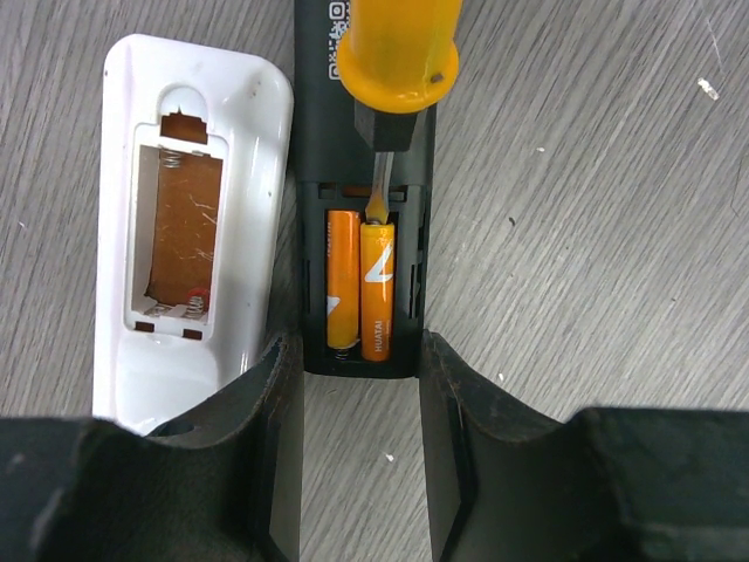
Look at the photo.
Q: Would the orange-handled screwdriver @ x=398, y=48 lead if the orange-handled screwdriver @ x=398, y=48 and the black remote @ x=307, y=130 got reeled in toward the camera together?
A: yes
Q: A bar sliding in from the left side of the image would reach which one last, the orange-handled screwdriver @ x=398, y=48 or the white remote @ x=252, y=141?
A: the orange-handled screwdriver
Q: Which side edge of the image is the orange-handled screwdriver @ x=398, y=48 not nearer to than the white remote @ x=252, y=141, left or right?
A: left
